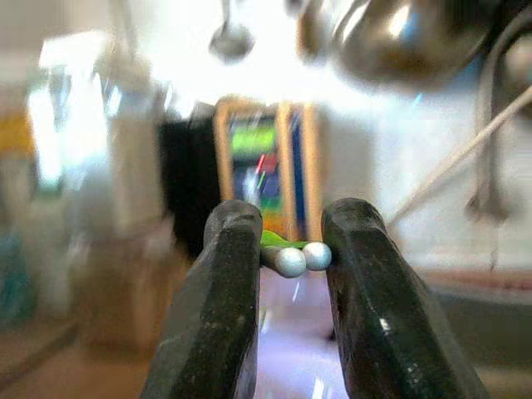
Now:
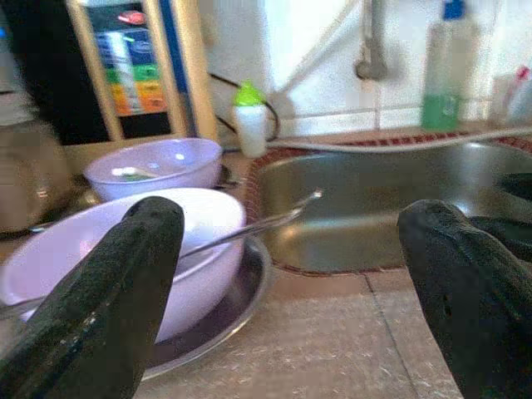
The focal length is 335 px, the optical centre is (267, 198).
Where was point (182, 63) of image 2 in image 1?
[304, 201]
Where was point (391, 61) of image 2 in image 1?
[509, 201]
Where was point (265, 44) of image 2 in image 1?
[375, 178]
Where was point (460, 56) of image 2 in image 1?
out of view
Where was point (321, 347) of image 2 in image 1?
out of view
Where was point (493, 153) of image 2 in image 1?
out of view
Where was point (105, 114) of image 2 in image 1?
hidden
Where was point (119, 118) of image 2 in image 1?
hidden
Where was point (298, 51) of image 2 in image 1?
[408, 187]
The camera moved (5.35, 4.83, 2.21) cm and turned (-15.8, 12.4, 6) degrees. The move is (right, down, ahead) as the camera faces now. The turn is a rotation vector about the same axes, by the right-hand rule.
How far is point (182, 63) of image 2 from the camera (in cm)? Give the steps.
In image 1: (304, 201)
Lens distortion: small
Without the rotation = (304, 201) rotated by (15.8, -12.4, -6) degrees = (226, 106)
Shift in x = 226 - 182 = 44 px
Pixels from centre = 226 - 267 = -41 px
Depth = (focal length · move right - pixels from centre · move ahead) / shift = (335 · 5.35 - (-41) · 2.21) / 44 = (1792.25 - (-90.61)) / 44 = 1882.86 / 44 = 42.8 cm
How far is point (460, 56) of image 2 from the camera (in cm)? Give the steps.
In image 1: out of view, so can't triangulate
Depth by eye ≈ 52.8 cm
